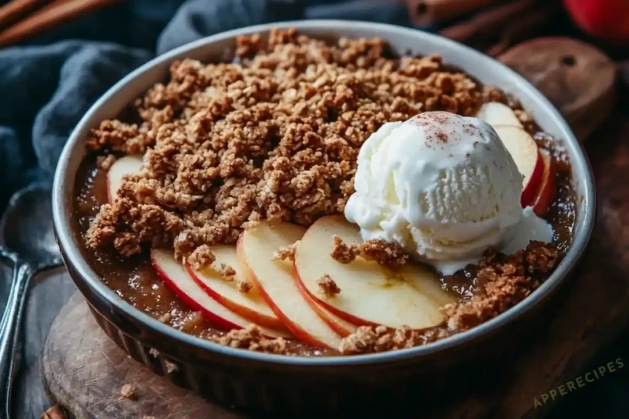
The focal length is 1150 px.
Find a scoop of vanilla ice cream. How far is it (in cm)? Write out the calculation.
Position in the image: (437, 188)
Edge pixels: (355, 176), (519, 202)
Apparent size = sqrt((519 - 355)**2 + (202 - 176)**2) = 166 px
Actual size ~ 6.4 cm
Distance = focal length * actual size / apparent size = 1150 * 6.4 / 166 = 44.3 cm
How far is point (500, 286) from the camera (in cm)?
43.1
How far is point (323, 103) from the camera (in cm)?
49.1
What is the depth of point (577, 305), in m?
0.48
